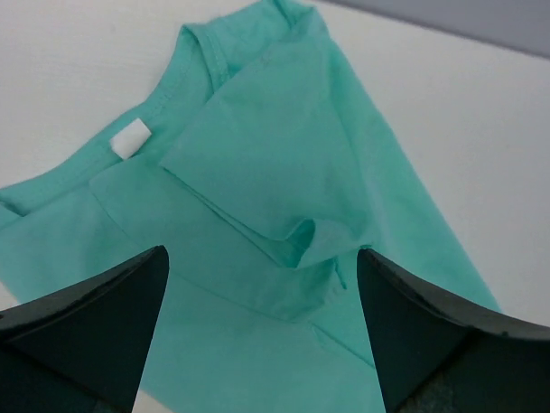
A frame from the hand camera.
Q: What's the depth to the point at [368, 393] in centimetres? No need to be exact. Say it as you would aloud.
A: Twenty-nine centimetres.
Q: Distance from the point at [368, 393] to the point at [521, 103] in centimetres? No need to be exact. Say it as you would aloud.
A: Thirty centimetres.
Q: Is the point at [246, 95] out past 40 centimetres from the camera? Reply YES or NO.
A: NO.
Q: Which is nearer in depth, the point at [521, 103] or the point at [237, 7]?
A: The point at [237, 7].
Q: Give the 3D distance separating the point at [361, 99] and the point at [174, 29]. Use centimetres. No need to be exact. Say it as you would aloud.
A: Fifteen centimetres.
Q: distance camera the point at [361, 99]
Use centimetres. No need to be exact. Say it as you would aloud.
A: Twenty-nine centimetres.
